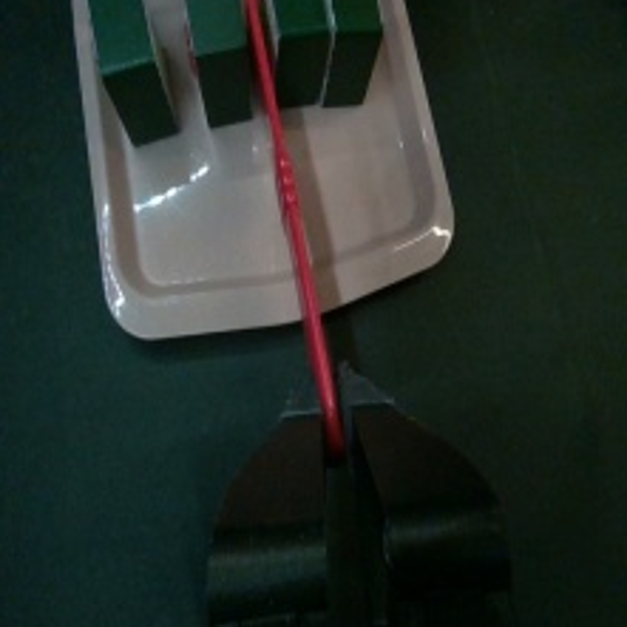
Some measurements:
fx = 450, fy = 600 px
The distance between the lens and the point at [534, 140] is 21 centimetres.
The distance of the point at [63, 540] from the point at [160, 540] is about 3 centimetres.
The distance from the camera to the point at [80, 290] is 18 centimetres.
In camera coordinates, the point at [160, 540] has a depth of 16 centimetres.
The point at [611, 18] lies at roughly 23 centimetres from the camera.
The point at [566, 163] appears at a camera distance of 21 centimetres.
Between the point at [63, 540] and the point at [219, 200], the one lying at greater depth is the point at [219, 200].
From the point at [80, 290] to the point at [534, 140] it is 21 centimetres.
